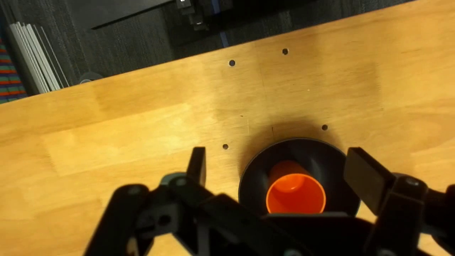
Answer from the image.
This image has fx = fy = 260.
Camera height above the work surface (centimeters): 41.0
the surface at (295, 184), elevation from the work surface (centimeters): 2.6
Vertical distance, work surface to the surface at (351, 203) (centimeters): 5.2
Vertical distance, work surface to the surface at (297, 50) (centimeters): 0.0
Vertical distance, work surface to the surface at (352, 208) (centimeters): 5.7
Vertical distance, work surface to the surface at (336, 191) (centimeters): 2.8
